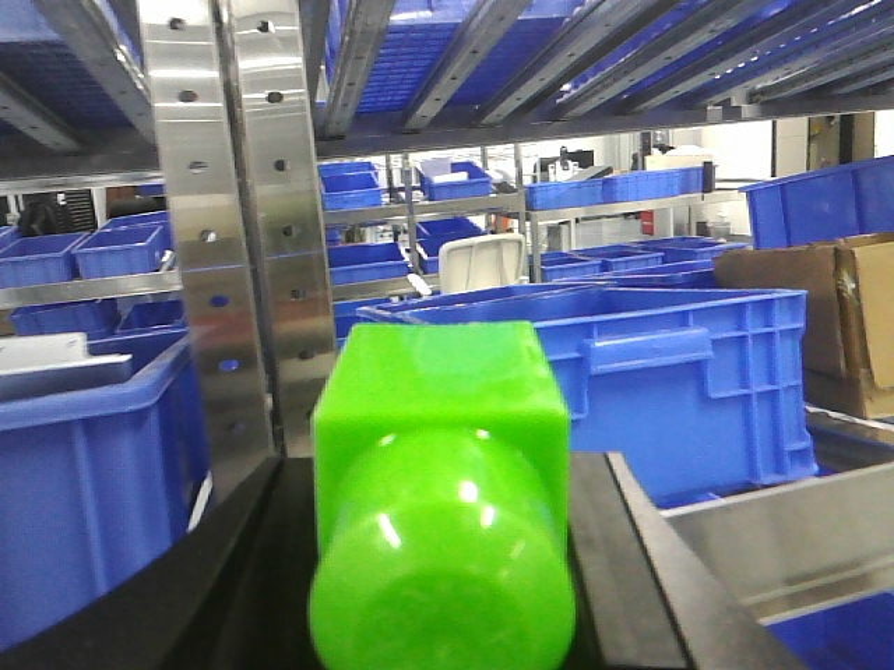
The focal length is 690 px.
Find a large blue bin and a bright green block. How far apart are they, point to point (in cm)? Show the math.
Large blue bin: pixel (685, 369), depth ≈ 56.6 cm
Bright green block: pixel (436, 405), depth ≈ 8.5 cm
Offset in the image plane ≈ 21.1 cm
Depth offset = 56.6 - 8.5 = 48.1 cm
Total distance = sqrt(offset in the image plane^2 + depth offset^2) = sqrt(21.1^2 + 48.1^2) = 52.5 cm
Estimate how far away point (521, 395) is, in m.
0.087
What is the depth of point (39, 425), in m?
0.420
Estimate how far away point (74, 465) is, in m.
0.418
